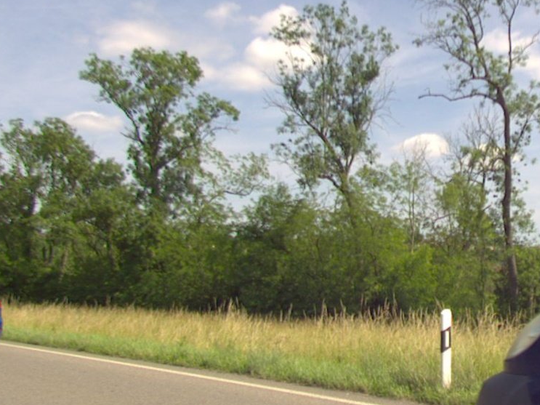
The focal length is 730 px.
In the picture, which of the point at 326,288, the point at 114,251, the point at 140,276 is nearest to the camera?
the point at 326,288

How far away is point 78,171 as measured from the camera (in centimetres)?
5725

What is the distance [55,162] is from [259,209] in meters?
25.5

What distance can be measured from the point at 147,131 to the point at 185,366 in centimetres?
5193

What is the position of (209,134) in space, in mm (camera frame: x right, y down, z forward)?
(-4423, -5115, 59318)

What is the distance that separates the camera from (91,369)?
11.7 meters

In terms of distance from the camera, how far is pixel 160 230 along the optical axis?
181 feet

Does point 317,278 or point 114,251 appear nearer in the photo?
point 317,278

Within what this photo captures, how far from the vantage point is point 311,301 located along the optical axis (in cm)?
4368

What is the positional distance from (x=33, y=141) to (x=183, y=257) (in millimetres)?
23042

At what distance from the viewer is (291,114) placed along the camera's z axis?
4781cm

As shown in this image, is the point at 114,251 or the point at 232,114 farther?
the point at 114,251

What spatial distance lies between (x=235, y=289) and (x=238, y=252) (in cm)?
495

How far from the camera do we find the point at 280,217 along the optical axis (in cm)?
5036

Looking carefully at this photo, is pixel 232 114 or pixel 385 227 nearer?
pixel 385 227

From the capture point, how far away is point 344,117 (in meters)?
47.4

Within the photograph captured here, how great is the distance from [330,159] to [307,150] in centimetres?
159

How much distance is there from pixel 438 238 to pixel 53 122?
31.0 meters

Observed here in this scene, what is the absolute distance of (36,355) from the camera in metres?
14.1

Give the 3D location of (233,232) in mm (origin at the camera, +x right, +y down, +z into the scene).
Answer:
(-2224, 1938, 49130)

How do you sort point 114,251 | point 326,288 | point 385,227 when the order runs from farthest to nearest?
1. point 114,251
2. point 326,288
3. point 385,227

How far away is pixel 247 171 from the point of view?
6133 cm

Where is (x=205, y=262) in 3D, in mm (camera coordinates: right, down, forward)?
(-3865, 3615, 46853)
